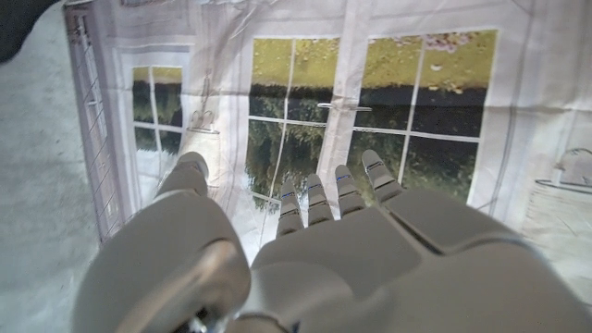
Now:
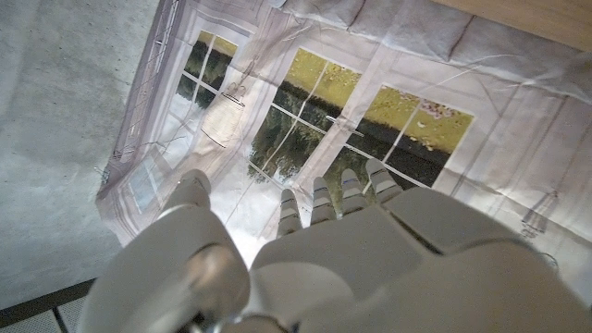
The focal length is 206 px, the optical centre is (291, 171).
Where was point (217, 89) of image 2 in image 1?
[180, 125]
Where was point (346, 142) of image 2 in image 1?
[354, 125]
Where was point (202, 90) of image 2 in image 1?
[164, 134]
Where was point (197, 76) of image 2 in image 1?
[152, 121]
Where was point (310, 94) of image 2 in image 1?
[288, 87]
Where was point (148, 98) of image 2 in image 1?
[109, 168]
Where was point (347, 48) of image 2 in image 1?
[310, 14]
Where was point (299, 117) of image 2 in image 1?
[286, 118]
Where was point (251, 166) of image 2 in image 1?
[256, 197]
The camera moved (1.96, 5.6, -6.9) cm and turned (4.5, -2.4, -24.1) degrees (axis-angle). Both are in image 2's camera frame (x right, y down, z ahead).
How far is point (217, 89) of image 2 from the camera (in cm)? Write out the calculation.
Same point in image 1: (180, 125)
Lens distortion: small, but non-square pixels can throw off triangulation
Estimated depth ≈ 57.2 cm
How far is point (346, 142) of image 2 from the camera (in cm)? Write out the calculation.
Same point in image 1: (354, 125)
Lens distortion: small
Without the rotation = (354, 125) rotated by (-4.5, 2.4, 24.1) degrees = (373, 172)
Disparity in y = 172 - 142 = 30 px
Pixels from centre = 172 - 171 = 1 px
Depth = (focal length · move down - pixels from centre · move ahead) / disparity = (206 · 5.6 - 1 · (-6.9)) / 30 = (1153.6 - (-6.9)) / 30 = 1160.5 / 30 = 38.7 cm
